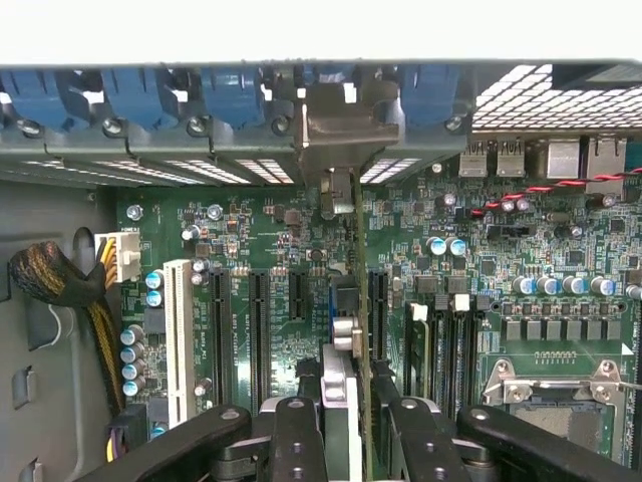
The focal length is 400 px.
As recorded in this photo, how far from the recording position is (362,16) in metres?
0.052

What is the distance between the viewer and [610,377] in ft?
0.680

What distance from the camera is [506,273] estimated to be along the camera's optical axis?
20.4 cm

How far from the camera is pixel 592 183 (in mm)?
172

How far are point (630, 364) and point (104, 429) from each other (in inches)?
10.98

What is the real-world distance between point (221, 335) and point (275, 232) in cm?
6.1

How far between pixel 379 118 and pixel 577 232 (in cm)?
15.0

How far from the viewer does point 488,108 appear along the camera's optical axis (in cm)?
13.5

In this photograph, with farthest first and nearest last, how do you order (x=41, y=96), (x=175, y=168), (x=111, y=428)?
(x=111, y=428) > (x=175, y=168) > (x=41, y=96)

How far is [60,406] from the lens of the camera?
0.564ft

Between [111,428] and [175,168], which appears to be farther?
[111,428]

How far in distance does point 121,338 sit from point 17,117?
13.7 centimetres

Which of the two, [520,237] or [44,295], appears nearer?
[44,295]

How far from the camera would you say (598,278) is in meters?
0.203

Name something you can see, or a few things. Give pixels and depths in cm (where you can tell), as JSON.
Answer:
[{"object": "gpu", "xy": [341, 386]}, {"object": "processor socket", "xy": [552, 386], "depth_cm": 20.1}, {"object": "blue retainer clips", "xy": [232, 95], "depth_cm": 8.1}]

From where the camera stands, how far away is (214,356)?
0.206 m

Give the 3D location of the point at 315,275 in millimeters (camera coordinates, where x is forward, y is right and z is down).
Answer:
(205, -2, 15)

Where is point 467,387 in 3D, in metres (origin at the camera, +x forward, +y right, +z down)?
(0.208, 0.078, 0.075)
